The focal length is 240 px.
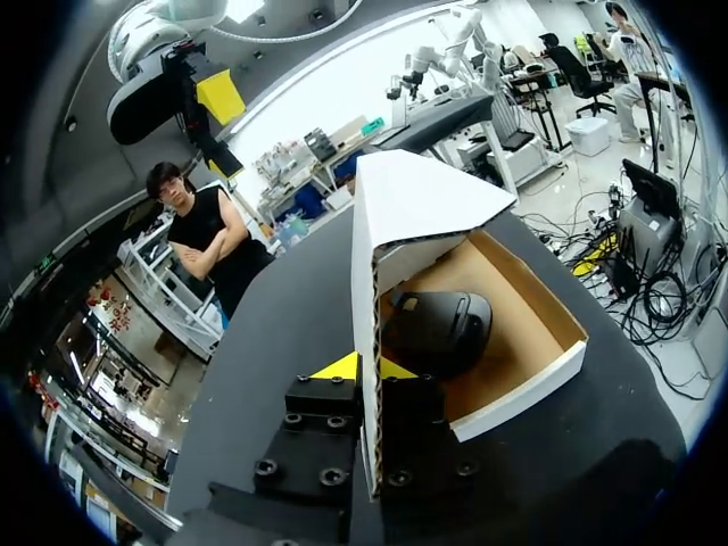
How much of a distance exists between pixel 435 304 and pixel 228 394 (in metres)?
0.37

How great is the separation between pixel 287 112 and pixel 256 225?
2291mm

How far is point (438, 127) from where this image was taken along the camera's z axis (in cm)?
105.0

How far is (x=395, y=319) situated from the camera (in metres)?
0.21

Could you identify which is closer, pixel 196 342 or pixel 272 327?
pixel 272 327

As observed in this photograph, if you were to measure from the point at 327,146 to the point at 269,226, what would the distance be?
1.81 m

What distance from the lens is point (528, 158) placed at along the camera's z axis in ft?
4.15

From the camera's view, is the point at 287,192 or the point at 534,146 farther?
the point at 287,192

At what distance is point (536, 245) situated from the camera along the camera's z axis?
191 millimetres

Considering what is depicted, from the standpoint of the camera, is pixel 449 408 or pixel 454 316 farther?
pixel 454 316

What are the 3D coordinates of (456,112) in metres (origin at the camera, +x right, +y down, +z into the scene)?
(0.476, -0.816, 1.005)

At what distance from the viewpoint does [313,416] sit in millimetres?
70

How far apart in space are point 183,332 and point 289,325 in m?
3.25

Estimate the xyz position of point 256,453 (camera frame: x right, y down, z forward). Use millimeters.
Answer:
(-127, 215, 194)

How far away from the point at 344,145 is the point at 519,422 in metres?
4.71

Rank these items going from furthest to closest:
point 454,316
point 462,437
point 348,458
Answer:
1. point 454,316
2. point 462,437
3. point 348,458

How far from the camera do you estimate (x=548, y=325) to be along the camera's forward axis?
0.13 m

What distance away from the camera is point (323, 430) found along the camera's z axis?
0.209 feet

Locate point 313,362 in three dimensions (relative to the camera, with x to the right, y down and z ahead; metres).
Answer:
(-0.063, 0.113, 0.267)

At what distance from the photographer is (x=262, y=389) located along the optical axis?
0.922ft

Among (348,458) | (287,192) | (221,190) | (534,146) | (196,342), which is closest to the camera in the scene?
(348,458)

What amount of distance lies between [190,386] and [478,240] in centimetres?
389.2

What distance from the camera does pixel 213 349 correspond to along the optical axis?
2665 millimetres
